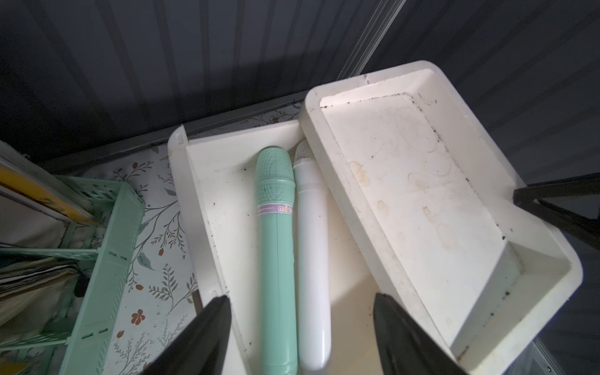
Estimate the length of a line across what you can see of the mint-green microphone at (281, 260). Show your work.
Actual size ~ 2.8 cm
Endpoints: (261, 261), (293, 260)
Size in the image = sqrt((293 - 261)**2 + (261 - 260)**2) = 32 px
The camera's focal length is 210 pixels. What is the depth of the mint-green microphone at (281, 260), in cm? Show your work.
Distance from the camera = focal length * actual size / size in the image = 210 * 2.8 / 32 = 18.4 cm
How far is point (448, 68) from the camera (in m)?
0.454
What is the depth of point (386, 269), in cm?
15.9
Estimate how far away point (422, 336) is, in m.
0.069
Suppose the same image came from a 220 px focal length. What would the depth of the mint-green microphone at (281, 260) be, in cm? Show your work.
Distance from the camera = focal length * actual size / size in the image = 220 * 2.8 / 32 = 19.2 cm
